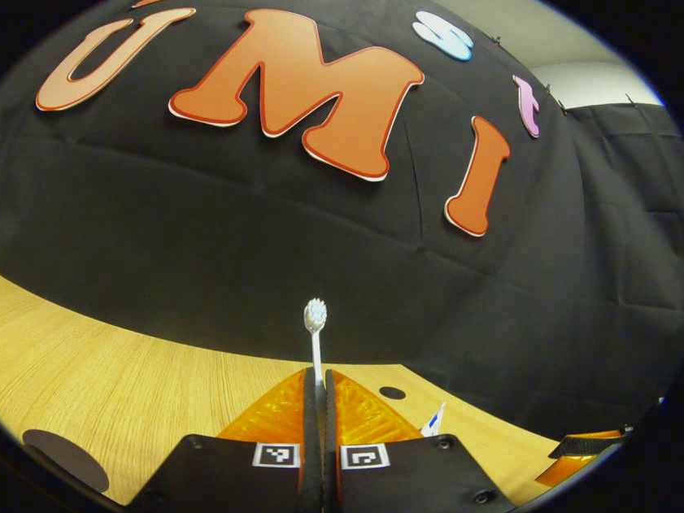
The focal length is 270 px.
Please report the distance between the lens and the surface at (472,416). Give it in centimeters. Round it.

Its depth is about 40cm.

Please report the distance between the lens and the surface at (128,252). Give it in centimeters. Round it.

Its depth is about 28cm.

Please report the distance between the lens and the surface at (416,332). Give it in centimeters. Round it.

Its depth is about 57cm.

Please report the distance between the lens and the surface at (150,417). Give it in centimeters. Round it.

Its depth is about 18cm.

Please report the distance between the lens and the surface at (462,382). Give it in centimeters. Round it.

Its depth is about 50cm.

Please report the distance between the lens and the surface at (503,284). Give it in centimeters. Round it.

Its depth is about 53cm.

